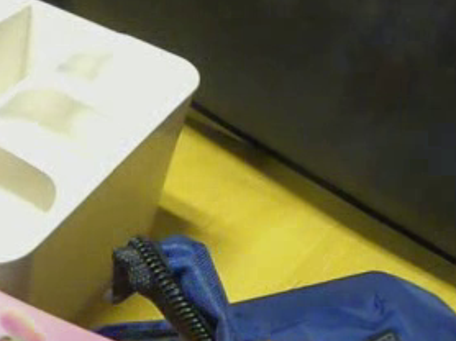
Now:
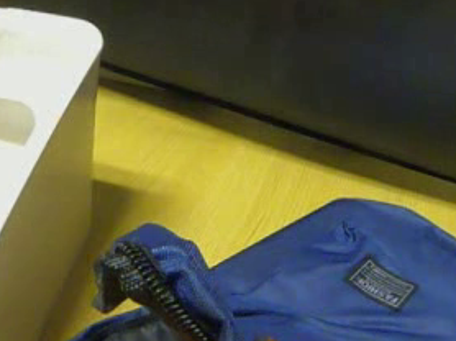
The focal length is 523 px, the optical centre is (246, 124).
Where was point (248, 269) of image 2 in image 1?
[274, 312]
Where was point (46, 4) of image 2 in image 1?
[157, 38]
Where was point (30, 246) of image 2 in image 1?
[83, 246]
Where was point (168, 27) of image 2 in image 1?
[261, 84]
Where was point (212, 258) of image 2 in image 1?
[240, 291]
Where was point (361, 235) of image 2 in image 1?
[388, 309]
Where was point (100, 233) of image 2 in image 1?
hidden
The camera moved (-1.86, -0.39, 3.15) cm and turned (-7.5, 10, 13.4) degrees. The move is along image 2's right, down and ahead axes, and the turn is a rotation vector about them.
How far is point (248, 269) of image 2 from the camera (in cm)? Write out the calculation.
Match in image 1: (274, 312)
Lens distortion: too large to triangulate
Depth by eye ≈ 37.0 cm
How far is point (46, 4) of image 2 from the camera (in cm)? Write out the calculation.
Match in image 1: (157, 38)
Lens distortion: too large to triangulate
Depth by eye ≈ 56.4 cm
